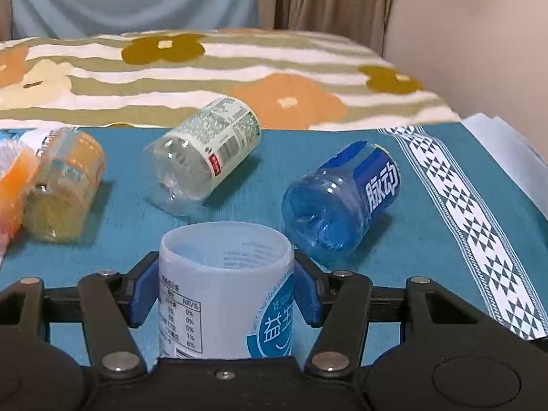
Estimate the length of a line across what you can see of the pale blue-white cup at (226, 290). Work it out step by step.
Actual size: about 4.9 cm
Edge pixels: (159, 290), (293, 290)
Size in pixels = 293 - 159 = 134 px
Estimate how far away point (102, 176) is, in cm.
32.8
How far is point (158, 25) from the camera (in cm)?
146.7
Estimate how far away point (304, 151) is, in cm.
36.7
